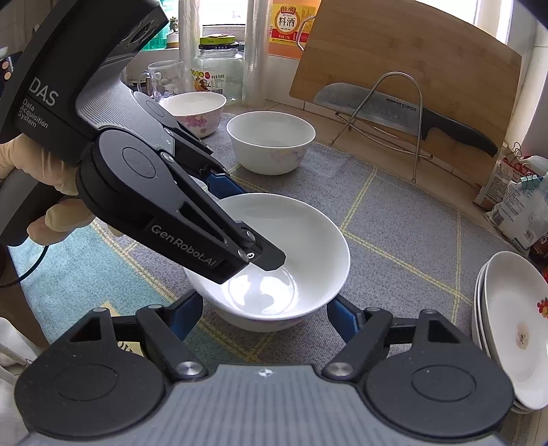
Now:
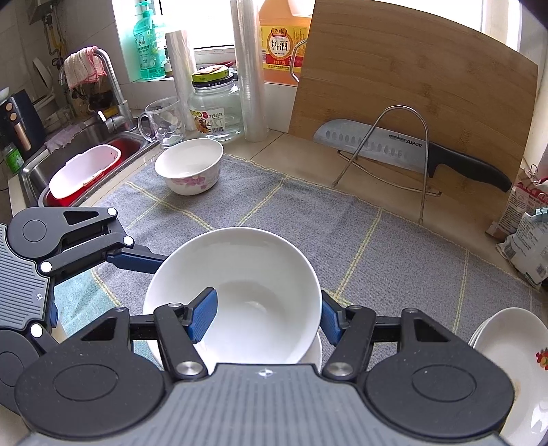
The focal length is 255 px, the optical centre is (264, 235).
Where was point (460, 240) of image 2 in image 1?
[450, 202]
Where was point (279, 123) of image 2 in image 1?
[276, 94]
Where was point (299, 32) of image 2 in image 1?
[308, 11]
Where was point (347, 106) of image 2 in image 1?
[348, 73]
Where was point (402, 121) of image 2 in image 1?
[399, 89]
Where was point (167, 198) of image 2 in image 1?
hidden
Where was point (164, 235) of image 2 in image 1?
hidden
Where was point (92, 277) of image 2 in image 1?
hidden
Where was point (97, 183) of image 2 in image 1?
hidden
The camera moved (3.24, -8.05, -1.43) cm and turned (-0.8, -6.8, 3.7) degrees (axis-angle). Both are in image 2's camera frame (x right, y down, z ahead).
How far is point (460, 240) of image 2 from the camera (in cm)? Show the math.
Same point in image 1: (450, 202)
Lens distortion: too large to triangulate
Estimated depth ≈ 28.8 cm
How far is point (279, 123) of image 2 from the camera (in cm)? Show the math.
Same point in image 1: (276, 94)
Lens distortion: too large to triangulate
Estimated depth ≈ 49.1 cm
